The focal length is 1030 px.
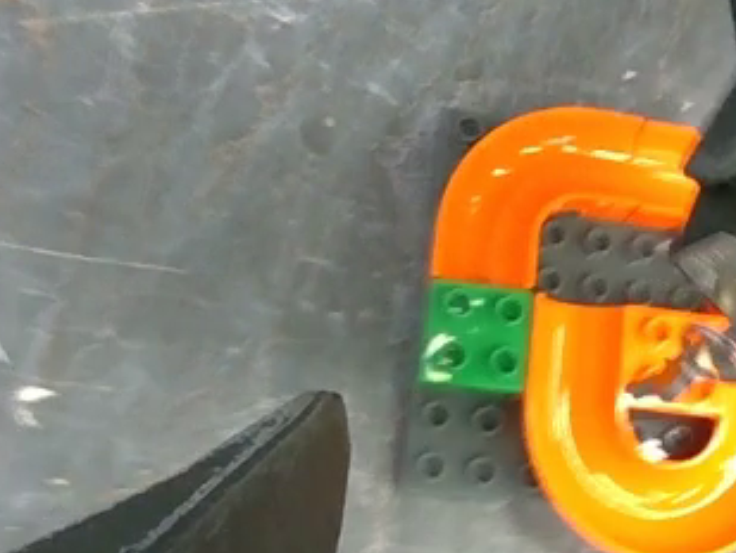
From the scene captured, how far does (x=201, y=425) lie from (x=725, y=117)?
0.203 metres

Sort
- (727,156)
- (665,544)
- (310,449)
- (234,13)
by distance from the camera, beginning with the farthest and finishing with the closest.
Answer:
(234,13), (665,544), (727,156), (310,449)

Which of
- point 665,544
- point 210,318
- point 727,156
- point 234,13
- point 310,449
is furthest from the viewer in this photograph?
point 234,13

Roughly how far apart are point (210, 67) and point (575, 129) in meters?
0.120

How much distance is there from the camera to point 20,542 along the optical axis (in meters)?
0.321

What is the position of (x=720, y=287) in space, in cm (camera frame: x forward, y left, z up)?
(17.7, -6.3, -0.2)

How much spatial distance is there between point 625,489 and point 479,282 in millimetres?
78

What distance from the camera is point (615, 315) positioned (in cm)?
32.0

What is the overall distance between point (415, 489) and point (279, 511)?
213mm

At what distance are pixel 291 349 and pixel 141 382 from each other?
4.4 cm

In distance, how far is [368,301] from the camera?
0.343 meters

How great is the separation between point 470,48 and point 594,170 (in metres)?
0.068

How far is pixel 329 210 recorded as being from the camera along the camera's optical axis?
34.9 centimetres

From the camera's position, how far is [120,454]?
1.076ft

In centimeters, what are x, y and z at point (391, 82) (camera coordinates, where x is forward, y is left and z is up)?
(36.1, -0.9, 6.6)

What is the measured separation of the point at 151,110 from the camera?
1.154 feet

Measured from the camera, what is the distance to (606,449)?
30.9cm

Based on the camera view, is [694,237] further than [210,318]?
No

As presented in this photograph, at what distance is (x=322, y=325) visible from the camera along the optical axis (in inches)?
13.39

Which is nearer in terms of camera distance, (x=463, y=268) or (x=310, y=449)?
(x=310, y=449)

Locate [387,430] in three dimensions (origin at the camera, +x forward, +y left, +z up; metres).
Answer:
(0.334, -0.007, -0.049)

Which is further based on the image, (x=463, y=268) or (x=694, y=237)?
(x=463, y=268)

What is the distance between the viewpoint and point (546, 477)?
304 mm
